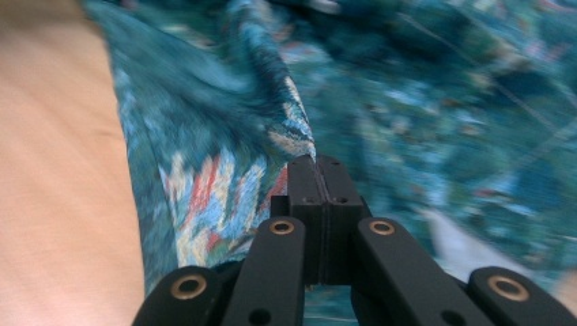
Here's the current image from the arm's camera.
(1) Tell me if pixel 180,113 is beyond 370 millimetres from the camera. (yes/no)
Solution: No
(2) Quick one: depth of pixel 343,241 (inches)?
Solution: 3.1 inches
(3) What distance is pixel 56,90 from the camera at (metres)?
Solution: 0.192 metres
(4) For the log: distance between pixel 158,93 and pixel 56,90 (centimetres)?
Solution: 7.0 centimetres
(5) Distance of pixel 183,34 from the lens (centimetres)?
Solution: 21.3 centimetres
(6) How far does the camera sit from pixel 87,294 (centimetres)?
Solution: 13.2 centimetres
